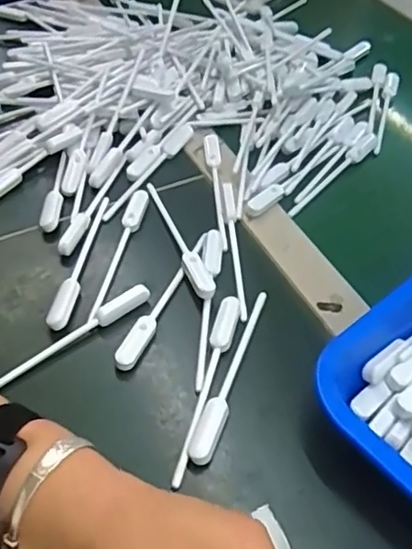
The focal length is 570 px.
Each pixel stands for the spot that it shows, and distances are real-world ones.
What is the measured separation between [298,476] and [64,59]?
0.50m

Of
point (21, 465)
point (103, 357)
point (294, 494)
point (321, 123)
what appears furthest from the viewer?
point (321, 123)

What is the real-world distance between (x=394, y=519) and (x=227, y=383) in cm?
12.8

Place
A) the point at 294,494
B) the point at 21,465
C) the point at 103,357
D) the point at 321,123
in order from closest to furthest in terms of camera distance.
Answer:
the point at 21,465 < the point at 294,494 < the point at 103,357 < the point at 321,123

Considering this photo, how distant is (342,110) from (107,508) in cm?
48.4

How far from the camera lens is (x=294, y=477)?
0.36m

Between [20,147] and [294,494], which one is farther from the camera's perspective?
[20,147]

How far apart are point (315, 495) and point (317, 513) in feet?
0.04

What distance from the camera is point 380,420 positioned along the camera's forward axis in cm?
36.5

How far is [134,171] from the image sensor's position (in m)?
0.52

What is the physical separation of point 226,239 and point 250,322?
83 mm

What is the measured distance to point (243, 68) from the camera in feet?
1.98

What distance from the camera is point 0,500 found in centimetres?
26.5

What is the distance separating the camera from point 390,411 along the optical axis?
0.37 m

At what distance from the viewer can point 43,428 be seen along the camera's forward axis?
289 mm

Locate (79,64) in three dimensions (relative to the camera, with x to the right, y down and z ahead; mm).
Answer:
(-135, -223, 602)

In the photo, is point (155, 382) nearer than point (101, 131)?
Yes

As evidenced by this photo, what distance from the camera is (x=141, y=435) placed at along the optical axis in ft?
1.20

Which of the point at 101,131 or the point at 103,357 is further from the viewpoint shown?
the point at 101,131

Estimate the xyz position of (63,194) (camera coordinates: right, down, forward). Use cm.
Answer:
(-12.6, -7.0, 49.5)

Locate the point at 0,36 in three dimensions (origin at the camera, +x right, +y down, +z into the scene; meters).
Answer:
(-0.250, -0.290, 0.683)

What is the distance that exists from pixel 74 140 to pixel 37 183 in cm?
5.2

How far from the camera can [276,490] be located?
14.12 inches
